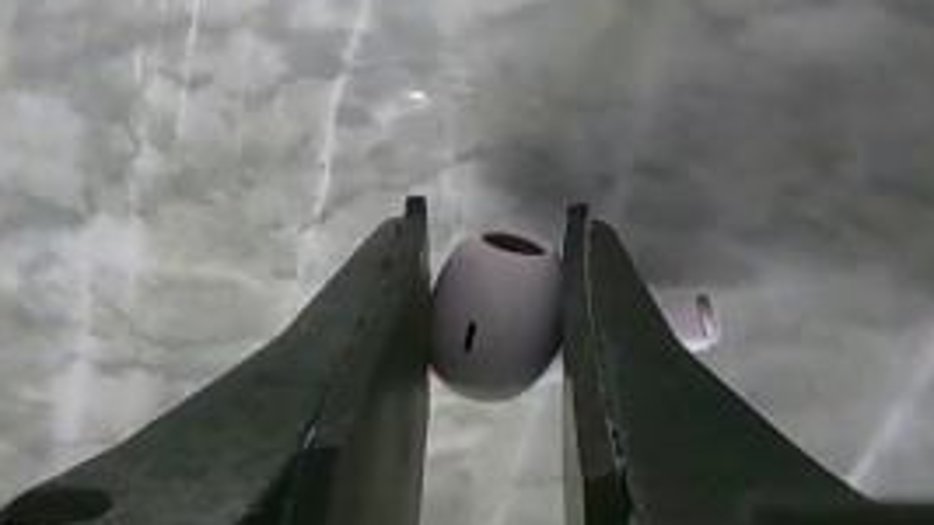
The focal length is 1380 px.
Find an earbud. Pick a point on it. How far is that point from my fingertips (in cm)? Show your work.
Where the fingertips would meet: pixel (497, 248), depth ≈ 14.9 cm
Earbud: pixel (494, 313), depth ≈ 14.2 cm
Forward = object depth - fingertip depth = 14.2 - 14.9 = -0.7 cm
Right of the fingertips ≈ 0.0 cm
Down from the fingertips ≈ 0.6 cm
Total distance = sqrt(forward^2 + right^2 + down^2) = sqrt((-0.7)^2 + 0.0^2 + 0.6^2) = 0.9 cm
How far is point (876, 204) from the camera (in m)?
0.147
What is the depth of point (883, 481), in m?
0.166
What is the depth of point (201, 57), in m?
0.163
